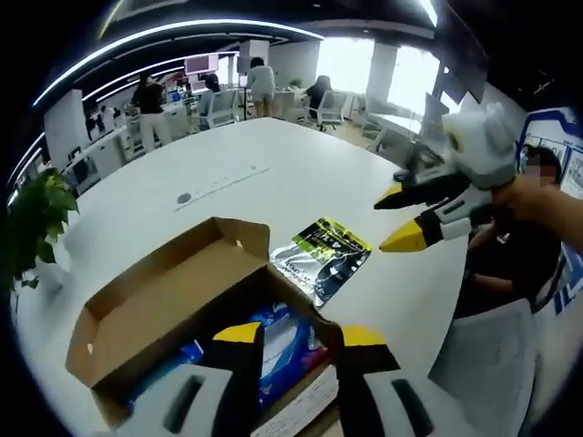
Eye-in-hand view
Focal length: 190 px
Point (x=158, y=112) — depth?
Approx. 151.7cm.
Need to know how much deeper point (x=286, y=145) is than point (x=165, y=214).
Approx. 29.1cm.
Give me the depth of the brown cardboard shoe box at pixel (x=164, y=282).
Approx. 21.9cm.
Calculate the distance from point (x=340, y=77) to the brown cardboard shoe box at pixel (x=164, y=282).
Approx. 489.9cm.
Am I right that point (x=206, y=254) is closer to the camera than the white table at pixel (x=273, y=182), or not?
Yep.
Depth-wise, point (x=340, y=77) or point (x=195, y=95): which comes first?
Point (x=195, y=95).
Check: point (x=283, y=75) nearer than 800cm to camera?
Yep.
